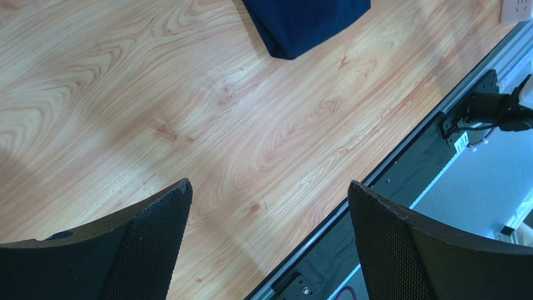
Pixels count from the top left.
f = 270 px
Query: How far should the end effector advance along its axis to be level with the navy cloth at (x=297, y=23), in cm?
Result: It's 28.2 centimeters.
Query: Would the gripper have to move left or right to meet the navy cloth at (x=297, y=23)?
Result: Right, as far as I can tell.
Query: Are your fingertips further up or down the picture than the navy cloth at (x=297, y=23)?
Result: The fingertips are further down in the picture.
